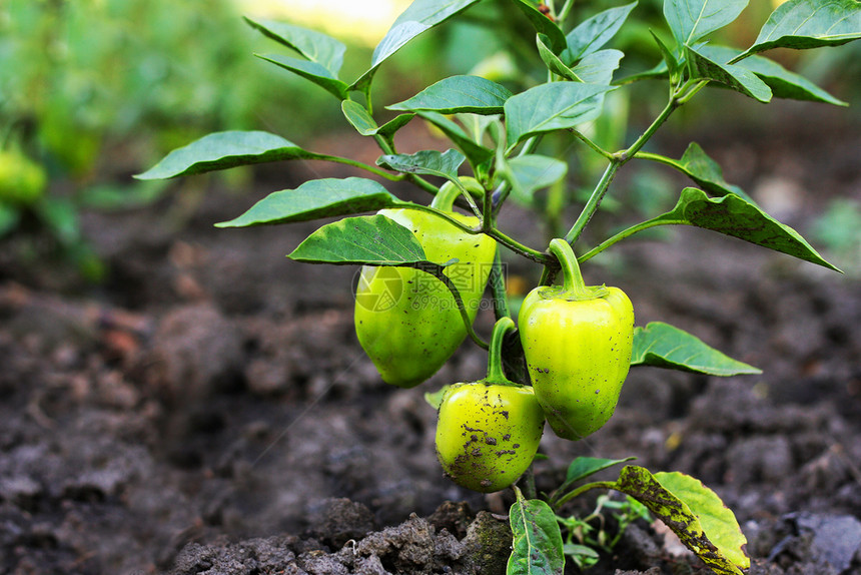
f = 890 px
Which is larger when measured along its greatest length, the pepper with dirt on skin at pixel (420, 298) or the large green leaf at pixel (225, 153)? the pepper with dirt on skin
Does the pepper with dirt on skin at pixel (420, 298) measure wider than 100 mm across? no
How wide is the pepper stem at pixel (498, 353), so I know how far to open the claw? about 8 mm
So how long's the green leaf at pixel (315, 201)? about 82 mm
